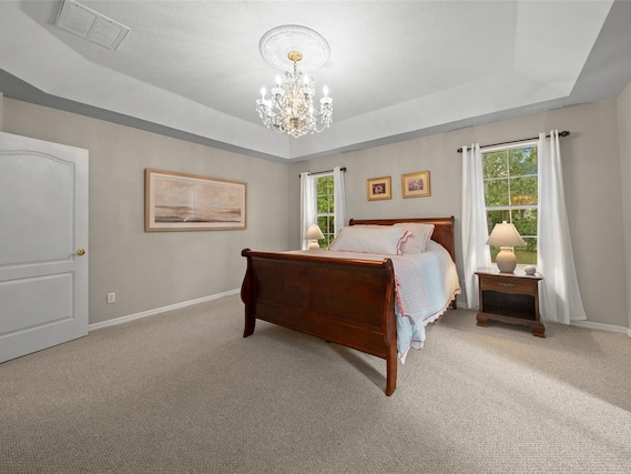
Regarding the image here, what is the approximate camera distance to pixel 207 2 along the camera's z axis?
1966 mm

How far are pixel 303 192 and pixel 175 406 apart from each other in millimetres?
3973

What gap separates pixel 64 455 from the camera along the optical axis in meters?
1.41

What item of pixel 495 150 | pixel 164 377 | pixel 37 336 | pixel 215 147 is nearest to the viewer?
pixel 164 377

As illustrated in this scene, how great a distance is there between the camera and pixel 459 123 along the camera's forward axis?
11.3 ft

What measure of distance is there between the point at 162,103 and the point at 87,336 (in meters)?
2.74

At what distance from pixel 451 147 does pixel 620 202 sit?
1.83m

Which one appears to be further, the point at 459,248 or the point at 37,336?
the point at 459,248

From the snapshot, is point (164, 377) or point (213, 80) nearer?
point (164, 377)

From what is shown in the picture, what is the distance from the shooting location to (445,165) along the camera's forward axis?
376 centimetres

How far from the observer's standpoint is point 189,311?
12.5 feet

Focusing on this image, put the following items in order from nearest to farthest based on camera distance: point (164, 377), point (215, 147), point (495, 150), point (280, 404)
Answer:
point (280, 404) < point (164, 377) < point (495, 150) < point (215, 147)

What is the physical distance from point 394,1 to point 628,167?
273 centimetres

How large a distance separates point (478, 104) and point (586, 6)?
1406mm

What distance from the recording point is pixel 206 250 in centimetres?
433

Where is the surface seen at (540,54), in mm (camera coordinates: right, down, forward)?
(2023, -1627, 2388)

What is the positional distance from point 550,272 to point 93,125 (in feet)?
17.9

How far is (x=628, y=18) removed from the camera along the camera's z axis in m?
1.69

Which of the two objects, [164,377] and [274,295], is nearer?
[164,377]

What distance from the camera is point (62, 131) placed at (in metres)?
3.04

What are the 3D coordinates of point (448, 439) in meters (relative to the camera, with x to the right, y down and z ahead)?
(0.71, 1.08, 1.43)

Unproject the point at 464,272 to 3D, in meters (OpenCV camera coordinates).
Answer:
(1.98, 0.47, 3.57)

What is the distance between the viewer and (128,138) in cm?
351
